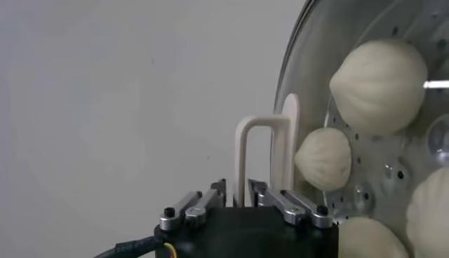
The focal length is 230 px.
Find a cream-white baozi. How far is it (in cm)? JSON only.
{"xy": [379, 67], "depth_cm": 16.9}
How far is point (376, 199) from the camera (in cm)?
21.6
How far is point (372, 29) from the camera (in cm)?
21.9
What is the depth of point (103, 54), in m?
0.531
